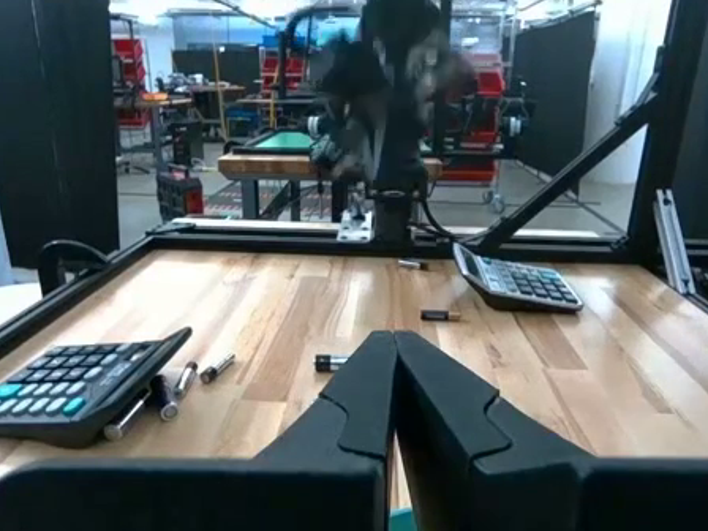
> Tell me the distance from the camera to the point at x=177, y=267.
The camera is 704 millimetres from the point at x=177, y=267.
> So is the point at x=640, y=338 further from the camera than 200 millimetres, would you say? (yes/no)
yes
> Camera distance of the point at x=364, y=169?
Roughly 513 millimetres from the viewpoint.
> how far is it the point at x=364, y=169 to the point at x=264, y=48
Just about 4527 millimetres.
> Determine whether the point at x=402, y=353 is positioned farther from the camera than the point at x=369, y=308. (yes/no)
no
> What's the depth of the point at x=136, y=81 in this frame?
Somewhere near 4587 millimetres.
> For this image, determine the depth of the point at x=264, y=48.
It's 4566 millimetres away.
